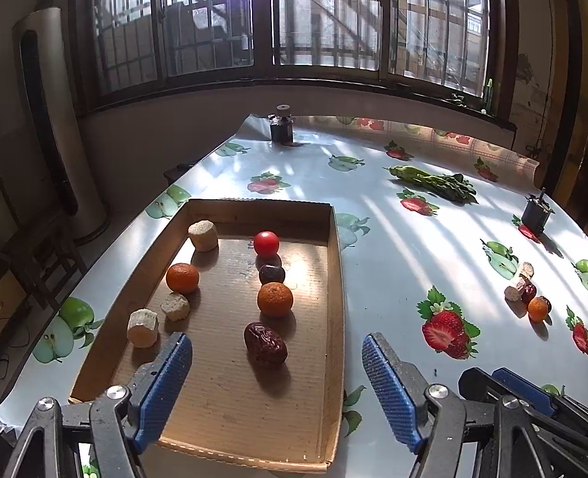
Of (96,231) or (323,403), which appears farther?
(96,231)

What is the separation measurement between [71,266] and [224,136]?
1152 mm

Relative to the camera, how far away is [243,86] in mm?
1194

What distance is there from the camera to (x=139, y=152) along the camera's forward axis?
1.471 meters

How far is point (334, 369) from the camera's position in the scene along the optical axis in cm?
19.0

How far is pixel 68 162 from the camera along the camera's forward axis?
48.45 inches

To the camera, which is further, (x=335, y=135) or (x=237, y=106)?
(x=237, y=106)

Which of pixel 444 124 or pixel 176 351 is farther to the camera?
pixel 444 124

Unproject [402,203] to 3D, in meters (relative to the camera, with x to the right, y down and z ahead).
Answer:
(0.183, -0.062, 0.433)

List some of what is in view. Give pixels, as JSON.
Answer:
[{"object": "cardboard tray", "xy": [334, 274]}]

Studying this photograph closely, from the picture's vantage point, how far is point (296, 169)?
0.525 metres

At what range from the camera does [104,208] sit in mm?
1707

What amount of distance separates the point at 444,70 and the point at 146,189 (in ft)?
6.374

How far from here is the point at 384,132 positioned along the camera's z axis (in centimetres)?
65.7

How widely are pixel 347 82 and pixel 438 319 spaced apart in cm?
119.9

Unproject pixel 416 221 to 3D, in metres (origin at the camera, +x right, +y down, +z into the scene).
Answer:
(0.188, -0.029, 0.390)

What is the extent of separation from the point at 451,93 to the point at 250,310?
1.477 m

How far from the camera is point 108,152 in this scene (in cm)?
148.0
